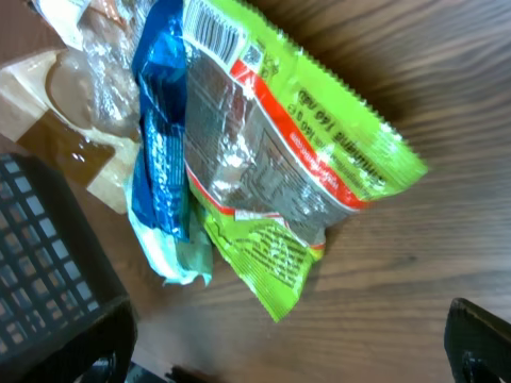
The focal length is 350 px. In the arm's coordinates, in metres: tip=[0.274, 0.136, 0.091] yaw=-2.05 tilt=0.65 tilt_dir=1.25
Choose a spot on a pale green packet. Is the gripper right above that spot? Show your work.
Pale green packet: at (297, 155)
Spot straight below the gripper: (420, 176)
Gap right in the image ≈ -0.043 m
Gap up in the image ≈ 0.014 m
Image right, in the arm's axes = (cos(yaw), sin(yaw)) = (cos(-2.05), sin(-2.05)) = (-0.461, -0.887)
Image up, in the arm's axes = (-sin(yaw), cos(yaw)) = (0.887, -0.461)
Move = gap right × image right + gap up × image up = -0.043 × (-0.461, -0.887) + 0.014 × (0.887, -0.461) = (0.032, 0.032) m
Target = tip + move = (0.274, 0.136) + (0.032, 0.032) = (0.306, 0.168) m
Length of the move = √(0.032² + 0.032²) = 0.045 m
Lined up (within 0.02 m)? 0.045 ≥ 0.02, so no
